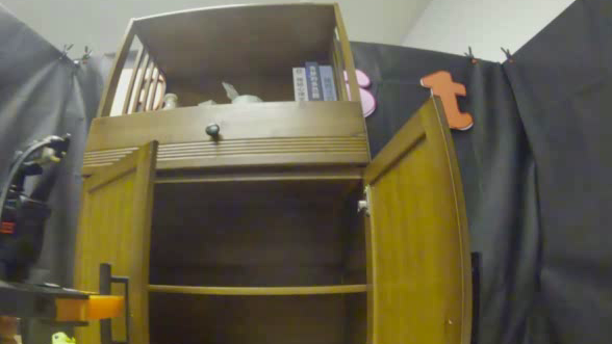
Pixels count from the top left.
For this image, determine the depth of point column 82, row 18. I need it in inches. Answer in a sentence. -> In camera coordinates, point column 82, row 18 has a depth of 70.5 inches.
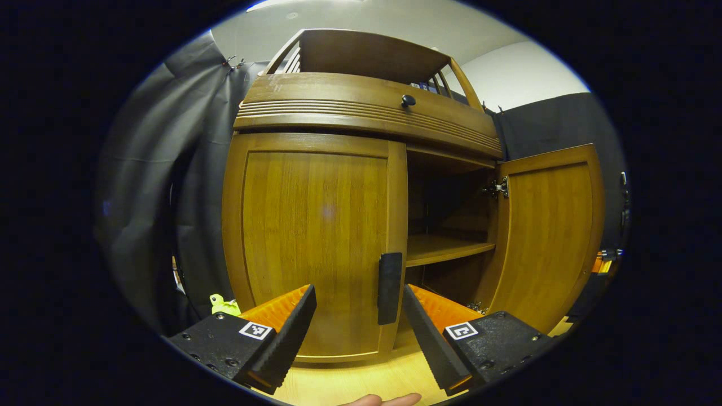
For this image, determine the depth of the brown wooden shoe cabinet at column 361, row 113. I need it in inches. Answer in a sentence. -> In camera coordinates, the brown wooden shoe cabinet at column 361, row 113 has a depth of 9.5 inches.
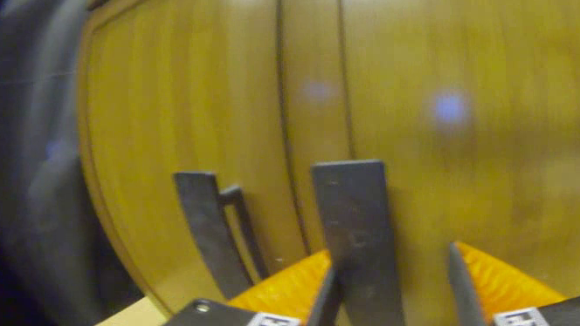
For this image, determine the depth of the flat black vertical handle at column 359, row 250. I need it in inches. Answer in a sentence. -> In camera coordinates, the flat black vertical handle at column 359, row 250 has a depth of 4.8 inches.
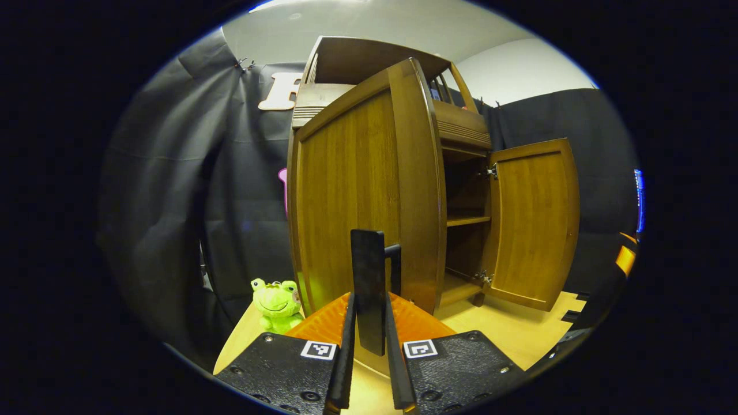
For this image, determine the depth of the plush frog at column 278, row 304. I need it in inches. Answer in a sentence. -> In camera coordinates, the plush frog at column 278, row 304 has a depth of 13.6 inches.
